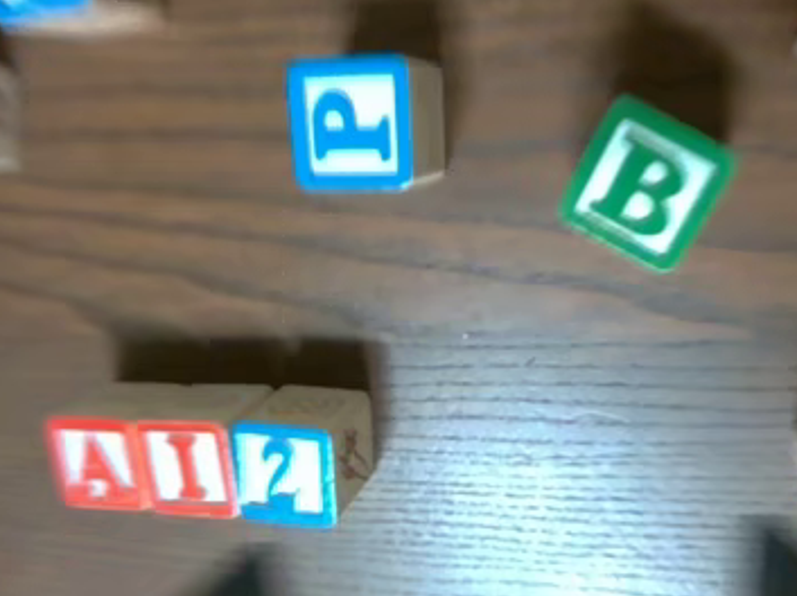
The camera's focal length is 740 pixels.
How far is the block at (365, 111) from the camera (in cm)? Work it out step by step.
Actual span ≈ 3.0 cm
Edges: (365, 57), (365, 190)
Span in pixels = 190 - 57 = 133 px
Depth = focal length * actual span / span in pixels = 740 * 3.0 / 133 = 16.7 cm
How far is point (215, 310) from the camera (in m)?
0.226
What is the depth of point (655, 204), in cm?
16.1
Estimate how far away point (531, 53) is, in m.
0.187
